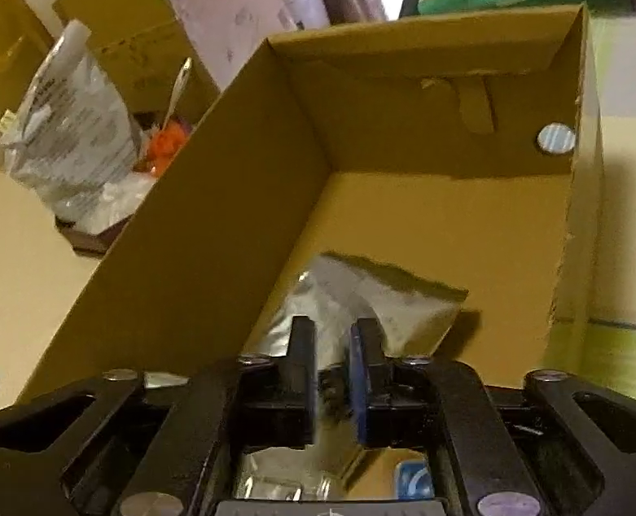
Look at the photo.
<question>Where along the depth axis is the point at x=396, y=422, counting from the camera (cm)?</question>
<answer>9.4cm</answer>
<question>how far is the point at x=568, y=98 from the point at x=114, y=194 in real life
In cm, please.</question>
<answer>82.9cm</answer>
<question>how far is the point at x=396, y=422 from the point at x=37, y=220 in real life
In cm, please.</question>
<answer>127.9cm</answer>
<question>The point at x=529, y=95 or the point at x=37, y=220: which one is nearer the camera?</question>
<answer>the point at x=529, y=95</answer>
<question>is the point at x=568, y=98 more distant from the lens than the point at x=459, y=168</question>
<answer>no</answer>
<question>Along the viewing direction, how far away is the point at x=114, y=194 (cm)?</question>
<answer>99.6cm</answer>
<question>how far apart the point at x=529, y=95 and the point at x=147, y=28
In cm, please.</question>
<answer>88.3cm</answer>
